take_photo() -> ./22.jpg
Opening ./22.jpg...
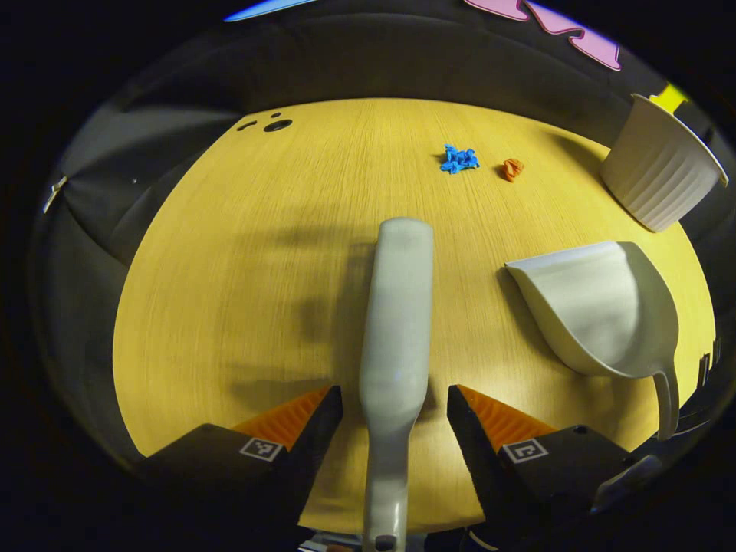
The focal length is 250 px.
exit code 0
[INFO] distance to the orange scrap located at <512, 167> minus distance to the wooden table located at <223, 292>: 1.6in
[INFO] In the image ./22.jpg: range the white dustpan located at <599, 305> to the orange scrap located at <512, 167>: 8.4in
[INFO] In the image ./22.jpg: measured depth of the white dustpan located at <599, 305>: 6.4in
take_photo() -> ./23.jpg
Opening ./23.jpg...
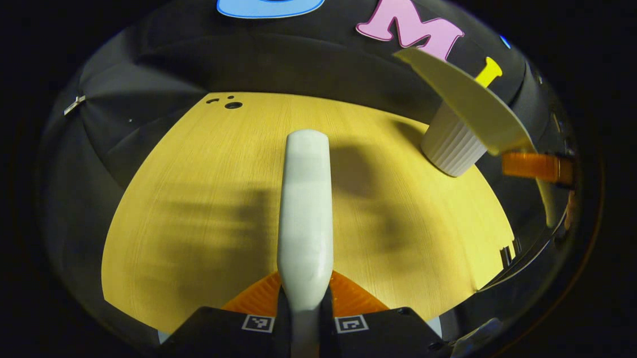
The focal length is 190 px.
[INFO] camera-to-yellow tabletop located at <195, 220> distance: 8.3in
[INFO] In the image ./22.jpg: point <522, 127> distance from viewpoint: 12.7in
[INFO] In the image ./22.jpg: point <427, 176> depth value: 9.9in
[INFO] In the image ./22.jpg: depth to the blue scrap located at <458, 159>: 9.8in
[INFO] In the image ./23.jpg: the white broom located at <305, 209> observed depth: 4.5in
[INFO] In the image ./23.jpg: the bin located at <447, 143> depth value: 15.3in
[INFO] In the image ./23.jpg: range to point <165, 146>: 11.7in
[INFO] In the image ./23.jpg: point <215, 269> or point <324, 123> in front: point <215, 269>
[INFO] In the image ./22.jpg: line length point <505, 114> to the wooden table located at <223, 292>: 23.7in
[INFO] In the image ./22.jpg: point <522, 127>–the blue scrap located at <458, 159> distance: 10.5in
